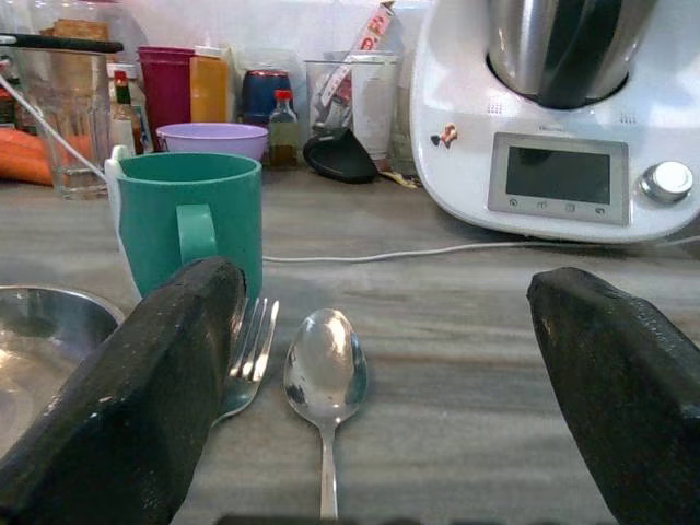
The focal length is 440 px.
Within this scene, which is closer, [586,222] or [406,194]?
[586,222]

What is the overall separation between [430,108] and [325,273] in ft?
0.75

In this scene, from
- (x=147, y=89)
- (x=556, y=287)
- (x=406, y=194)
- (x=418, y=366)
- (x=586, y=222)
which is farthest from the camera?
(x=147, y=89)

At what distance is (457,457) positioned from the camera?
0.19 meters

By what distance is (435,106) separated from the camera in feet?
1.51

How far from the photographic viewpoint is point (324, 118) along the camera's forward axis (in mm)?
651

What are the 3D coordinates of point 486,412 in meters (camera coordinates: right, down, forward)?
(0.066, 0.075, 0.211)

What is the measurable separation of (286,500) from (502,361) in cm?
14.3

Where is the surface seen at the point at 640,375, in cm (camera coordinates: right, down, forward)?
(4.3, 1.8, 6.4)

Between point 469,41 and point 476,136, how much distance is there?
5.29 inches

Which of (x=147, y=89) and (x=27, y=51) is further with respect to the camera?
(x=147, y=89)

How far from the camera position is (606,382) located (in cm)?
7.2

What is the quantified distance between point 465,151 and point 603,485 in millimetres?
396

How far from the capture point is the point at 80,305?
0.764 ft

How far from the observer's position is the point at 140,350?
0.06 m

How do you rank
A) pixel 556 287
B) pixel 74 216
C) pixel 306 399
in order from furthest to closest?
pixel 74 216, pixel 306 399, pixel 556 287

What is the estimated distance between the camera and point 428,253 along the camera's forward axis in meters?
0.39

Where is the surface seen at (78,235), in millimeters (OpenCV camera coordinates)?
(-242, -18, 395)

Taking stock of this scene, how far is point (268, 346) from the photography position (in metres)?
0.25

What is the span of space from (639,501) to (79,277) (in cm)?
34.8

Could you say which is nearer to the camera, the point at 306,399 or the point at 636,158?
the point at 306,399

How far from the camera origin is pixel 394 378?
232 millimetres

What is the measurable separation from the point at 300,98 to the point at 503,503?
0.61m
